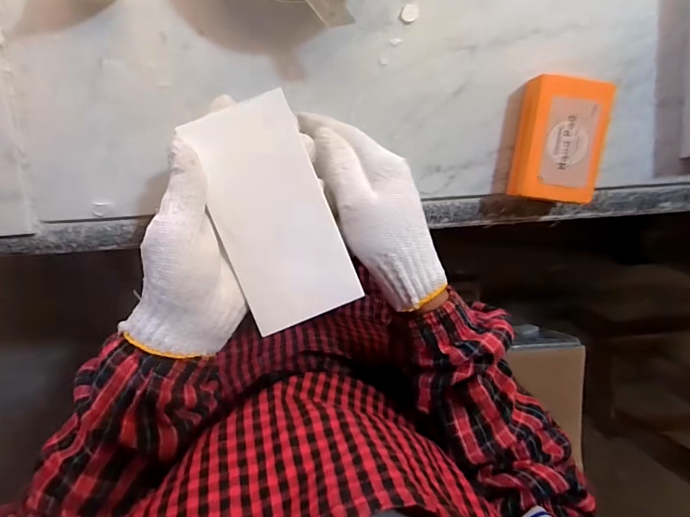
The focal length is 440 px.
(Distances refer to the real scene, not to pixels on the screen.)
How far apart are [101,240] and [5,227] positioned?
73 mm

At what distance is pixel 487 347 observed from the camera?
0.301m

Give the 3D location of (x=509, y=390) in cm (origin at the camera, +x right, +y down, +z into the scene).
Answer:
(12.2, 9.8, 32.3)

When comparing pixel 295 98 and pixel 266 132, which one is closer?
pixel 266 132

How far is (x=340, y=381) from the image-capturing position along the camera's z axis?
1.145ft

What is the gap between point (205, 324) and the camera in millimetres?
277

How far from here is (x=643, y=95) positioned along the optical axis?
364mm

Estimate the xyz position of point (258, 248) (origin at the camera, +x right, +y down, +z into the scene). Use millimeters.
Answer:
(-59, -7, 295)

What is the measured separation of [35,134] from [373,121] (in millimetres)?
272

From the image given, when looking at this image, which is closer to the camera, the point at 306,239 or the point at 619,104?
the point at 306,239

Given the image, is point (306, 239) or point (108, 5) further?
point (108, 5)

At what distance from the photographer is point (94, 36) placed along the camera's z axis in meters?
0.338

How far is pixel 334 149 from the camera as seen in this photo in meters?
0.303

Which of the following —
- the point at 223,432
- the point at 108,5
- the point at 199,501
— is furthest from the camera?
the point at 108,5

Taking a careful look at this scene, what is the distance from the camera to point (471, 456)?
1.037ft

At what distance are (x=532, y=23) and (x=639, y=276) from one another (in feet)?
4.054

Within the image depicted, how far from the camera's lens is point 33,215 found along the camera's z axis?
361mm

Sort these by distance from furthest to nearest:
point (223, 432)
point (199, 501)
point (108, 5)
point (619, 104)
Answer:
point (619, 104) → point (108, 5) → point (223, 432) → point (199, 501)

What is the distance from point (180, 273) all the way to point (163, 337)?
0.042 metres

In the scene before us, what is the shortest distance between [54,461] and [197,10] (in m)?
0.334

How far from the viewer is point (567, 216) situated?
1.306ft

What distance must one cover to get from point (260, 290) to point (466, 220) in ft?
0.653

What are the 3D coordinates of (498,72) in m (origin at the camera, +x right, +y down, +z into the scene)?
(0.125, -0.151, 0.354)
